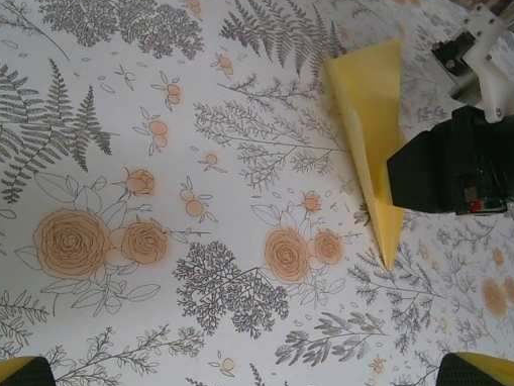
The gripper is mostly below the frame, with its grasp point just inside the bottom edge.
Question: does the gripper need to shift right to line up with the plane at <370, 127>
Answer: Yep

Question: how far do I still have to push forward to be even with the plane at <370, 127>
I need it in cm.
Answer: 28.6

